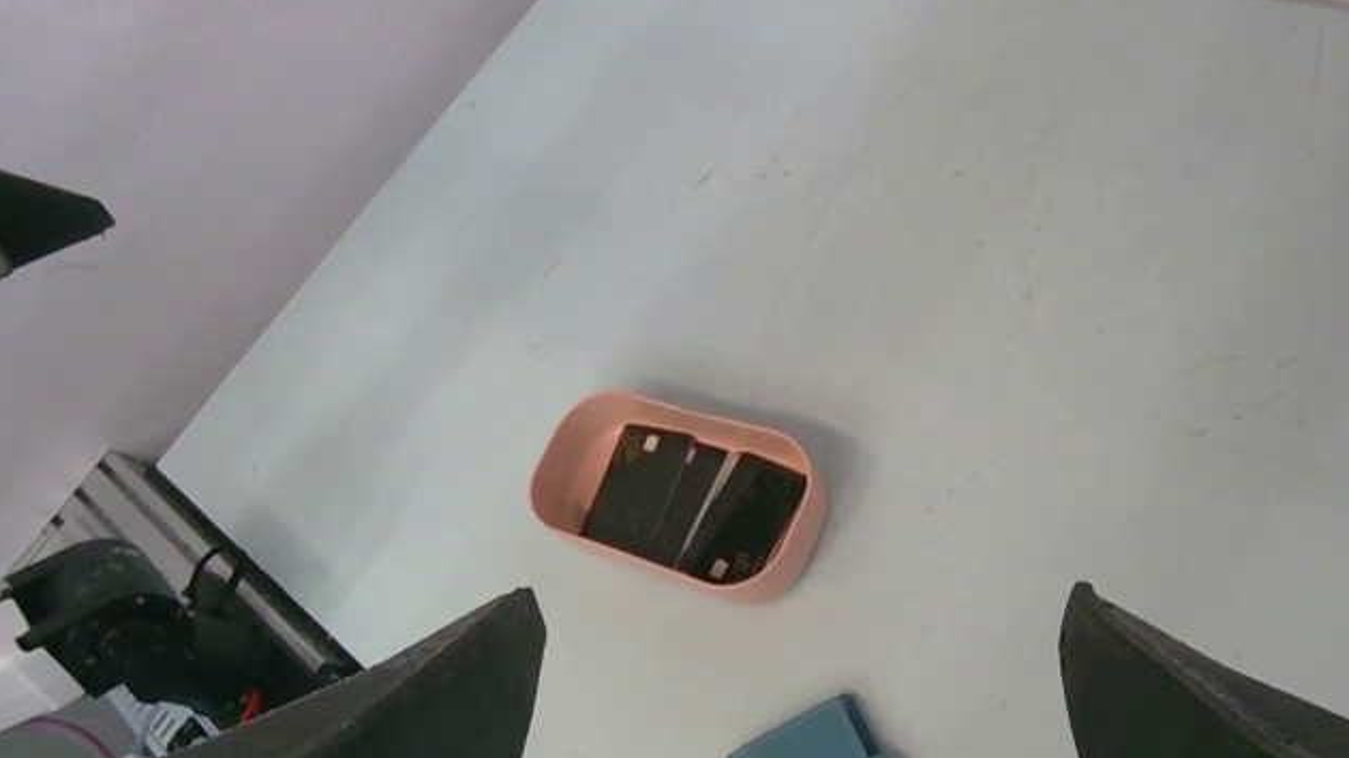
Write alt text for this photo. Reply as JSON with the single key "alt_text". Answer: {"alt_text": "A pink oval tray holding black cards on a pale surface, with dark gripper fingers at the bottom edge and part of a blue object between them."}
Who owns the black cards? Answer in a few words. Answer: Can't tell from the photo.
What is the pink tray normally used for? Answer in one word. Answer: Storage
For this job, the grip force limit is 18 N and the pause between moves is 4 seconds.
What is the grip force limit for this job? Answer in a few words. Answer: 18 N
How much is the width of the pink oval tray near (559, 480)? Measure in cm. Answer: 10.8 cm or so.
